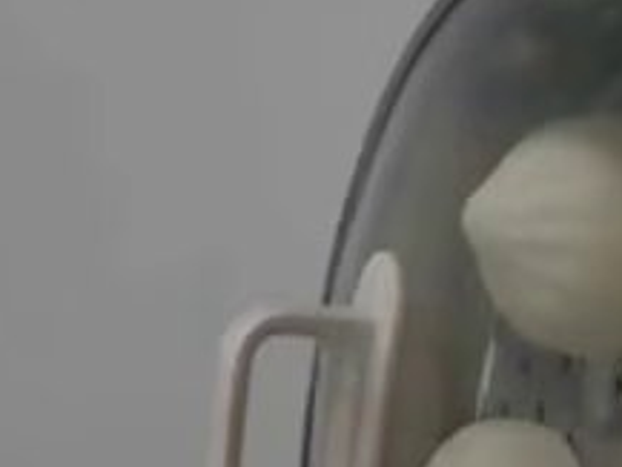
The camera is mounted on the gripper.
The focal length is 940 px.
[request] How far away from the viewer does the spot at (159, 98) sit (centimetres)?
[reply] About 61.6 cm from the camera.
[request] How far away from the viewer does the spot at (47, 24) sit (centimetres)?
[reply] About 60.4 cm from the camera.
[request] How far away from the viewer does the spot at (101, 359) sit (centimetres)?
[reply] About 57.5 cm from the camera.
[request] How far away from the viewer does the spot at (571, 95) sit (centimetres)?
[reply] About 31.5 cm from the camera.
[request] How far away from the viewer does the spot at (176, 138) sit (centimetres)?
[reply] About 61.4 cm from the camera.
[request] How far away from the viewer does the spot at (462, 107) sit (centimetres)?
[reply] About 33.3 cm from the camera.
